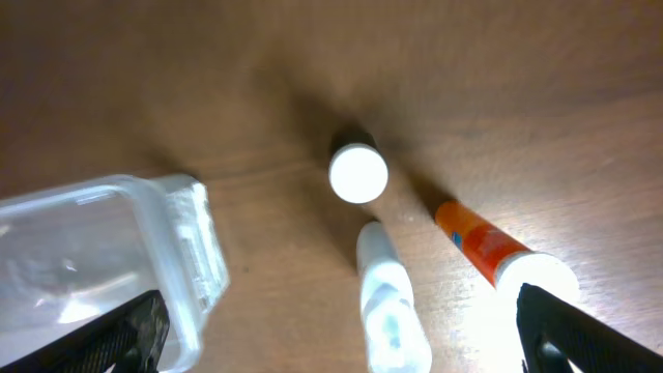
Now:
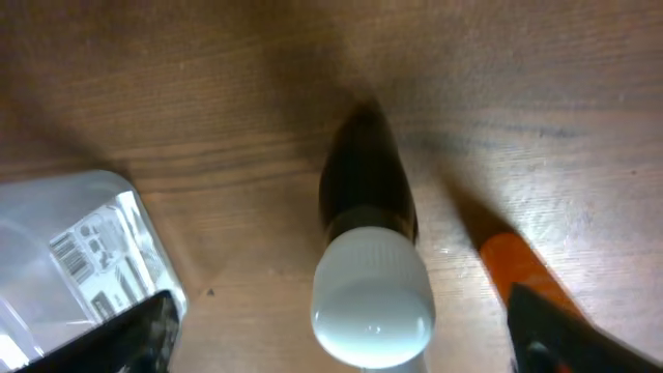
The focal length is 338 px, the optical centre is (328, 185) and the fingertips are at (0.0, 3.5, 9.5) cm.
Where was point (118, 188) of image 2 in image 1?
[194, 182]
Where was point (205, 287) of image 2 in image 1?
[242, 265]
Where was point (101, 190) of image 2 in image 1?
[184, 181]
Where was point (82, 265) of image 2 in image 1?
[178, 217]
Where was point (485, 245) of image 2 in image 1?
[437, 212]
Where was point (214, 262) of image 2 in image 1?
[251, 243]
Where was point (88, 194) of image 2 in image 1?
[177, 183]
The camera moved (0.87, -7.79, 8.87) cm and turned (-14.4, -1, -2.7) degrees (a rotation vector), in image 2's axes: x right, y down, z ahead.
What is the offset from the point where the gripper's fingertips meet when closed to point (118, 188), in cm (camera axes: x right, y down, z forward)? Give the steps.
Same point in image 1: (194, 182)
Lens distortion: small
With the camera's turn undone = (194, 182) rotated by (14.4, 1, 2.7) degrees = (198, 89)
Shift in y = 89 - 188 = -99 px
Pixels from centre = 89 - 185 = -96 px
Depth = (focal length * move down - pixels from centre * move ahead) / shift = (338 * (-7.79) - (-96) * 8.87) / (-99) = (-2633.02 - (-851.52)) / (-99) = -1781.5 / (-99) = 18.0 cm
Right of the camera = (x - centre x) * depth / focal length = (118 - 328) * 18.0 / 338 = -11.2 cm
Down from the camera = (y - centre y) * depth / focal length = (188 - 185) * 18.0 / 338 = 0.2 cm
From the fingertips = (right, down, depth) - fingertips = (-11.2, 0.2, 18.0) - (0.0, 3.5, 9.5) = (-11.2, -3.3, 8.5) cm
Is that point where the fingertips would close? no
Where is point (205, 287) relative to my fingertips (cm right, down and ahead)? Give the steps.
Same point in image 1: (242, 265)
Lens distortion: small
With the camera's turn undone = (242, 265) rotated by (14.4, 1, 2.7) degrees = (249, 175)
Shift in y = 175 - 287 = -112 px
Pixels from centre = 175 - 185 = -10 px
Depth = (focal length * move down - pixels from centre * move ahead) / shift = (338 * (-7.79) - (-10) * 8.87) / (-112) = (-2633.02 - (-88.7)) / (-112) = -2544.32 / (-112) = 22.7 cm
Right of the camera = (x - centre x) * depth / focal length = (205 - 328) * 22.7 / 338 = -8.3 cm
Down from the camera = (y - centre y) * depth / focal length = (287 - 185) * 22.7 / 338 = 6.9 cm
From the fingertips = (right, down, depth) - fingertips = (-8.3, 6.9, 22.7) - (0.0, 3.5, 9.5) = (-8.3, 3.4, 13.2) cm
Is that point where the fingertips would close? no
